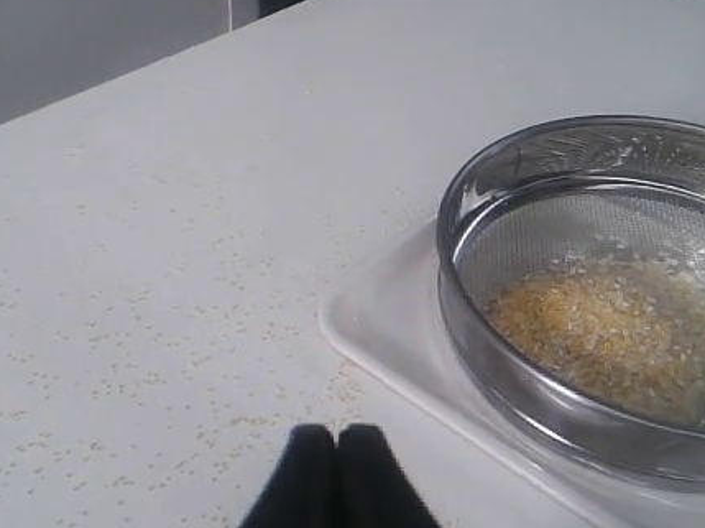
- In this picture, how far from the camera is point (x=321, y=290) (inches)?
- 16.3 in
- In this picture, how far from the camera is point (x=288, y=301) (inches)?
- 16.0 in
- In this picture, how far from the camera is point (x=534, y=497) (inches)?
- 13.0 in
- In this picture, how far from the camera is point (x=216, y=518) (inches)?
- 12.2 in
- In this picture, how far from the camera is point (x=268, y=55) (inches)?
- 24.0 in
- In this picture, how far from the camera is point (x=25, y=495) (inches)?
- 12.4 in
